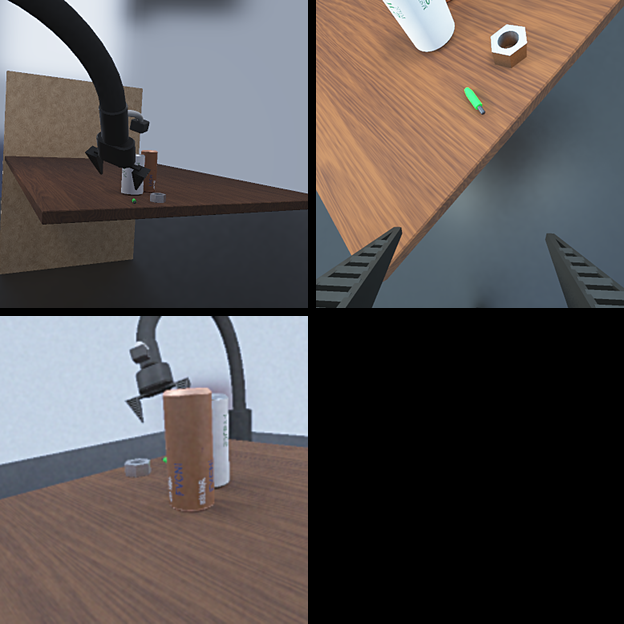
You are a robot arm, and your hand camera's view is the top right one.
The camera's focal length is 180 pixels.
Does pointing the jaws straight at the plug seen at (474, 100) require an upward or a downward shift in the gripper camera image?
up

To aim at the nut seen at (507, 40), where should the TCP go, across and up or down?
0.037 m right, then 0.135 m up

how far forward along the gripper's pointing direction is the nut seen at (507, 40) relative to the finger tips
0.168 m

How far does the camera sit from the plug seen at (474, 100)?
0.205 m

